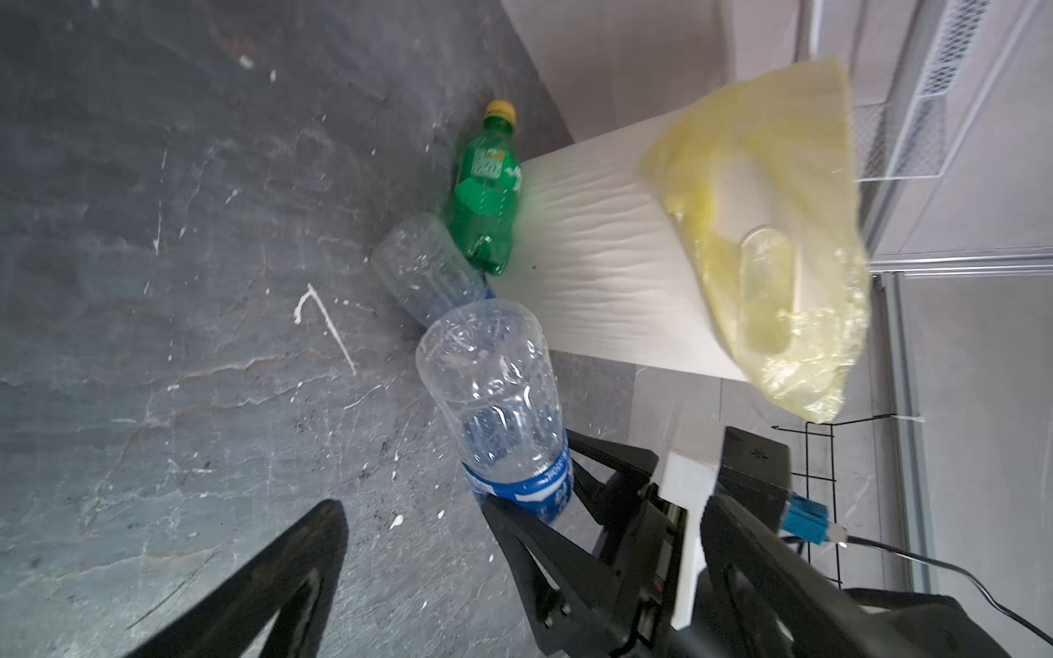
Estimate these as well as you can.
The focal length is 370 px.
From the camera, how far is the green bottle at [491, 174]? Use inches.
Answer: 12.9 inches or so.
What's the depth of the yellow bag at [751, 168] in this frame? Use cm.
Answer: I'd estimate 24.6 centimeters.
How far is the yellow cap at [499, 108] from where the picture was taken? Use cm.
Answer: Its depth is about 36.2 centimeters.
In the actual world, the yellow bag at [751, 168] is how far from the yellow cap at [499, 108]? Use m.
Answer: It's about 0.233 meters.
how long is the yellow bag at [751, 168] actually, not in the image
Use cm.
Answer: It measures roughly 22.9 centimeters.
